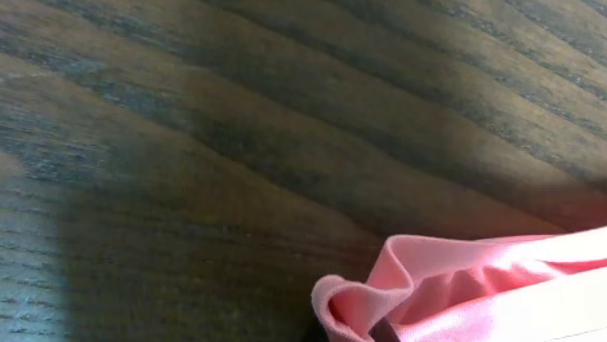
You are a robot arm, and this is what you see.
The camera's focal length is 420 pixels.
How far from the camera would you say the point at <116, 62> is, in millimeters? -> It's roughly 89 millimetres from the lens.
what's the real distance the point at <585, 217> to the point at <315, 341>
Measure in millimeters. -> Close to 91 millimetres.
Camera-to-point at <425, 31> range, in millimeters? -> Depth: 102 millimetres.
